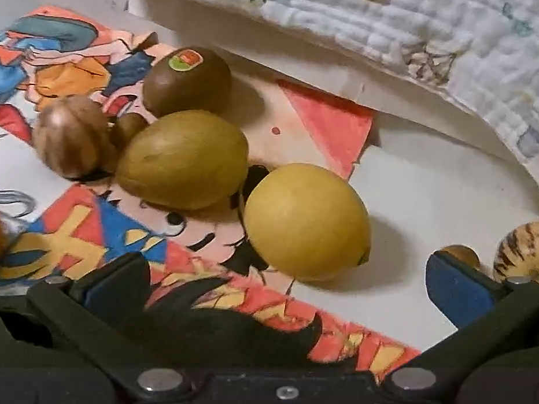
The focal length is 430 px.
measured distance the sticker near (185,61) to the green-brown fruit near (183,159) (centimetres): 8.9
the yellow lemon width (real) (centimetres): 6.1
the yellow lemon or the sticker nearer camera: yellow lemon
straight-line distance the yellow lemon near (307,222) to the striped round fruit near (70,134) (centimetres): 14.1
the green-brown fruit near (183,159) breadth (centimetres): 6.5
